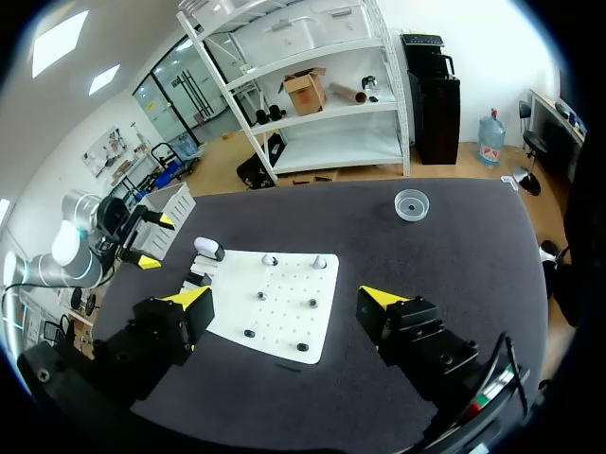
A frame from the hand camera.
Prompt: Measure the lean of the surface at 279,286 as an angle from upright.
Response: 90 deg

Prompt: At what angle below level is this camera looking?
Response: 47 deg

